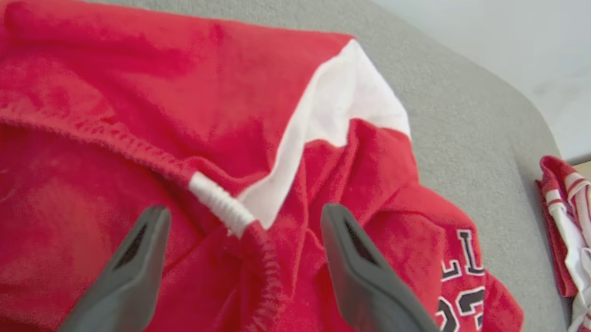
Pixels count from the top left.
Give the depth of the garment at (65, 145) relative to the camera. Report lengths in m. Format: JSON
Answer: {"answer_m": 0.104}
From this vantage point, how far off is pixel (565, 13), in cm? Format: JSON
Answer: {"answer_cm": 65.2}
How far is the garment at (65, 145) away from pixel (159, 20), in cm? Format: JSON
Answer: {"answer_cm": 5.7}
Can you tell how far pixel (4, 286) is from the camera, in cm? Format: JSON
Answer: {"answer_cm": 8.8}
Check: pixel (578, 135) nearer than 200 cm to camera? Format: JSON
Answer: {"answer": true}
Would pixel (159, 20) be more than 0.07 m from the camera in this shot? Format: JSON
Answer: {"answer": true}
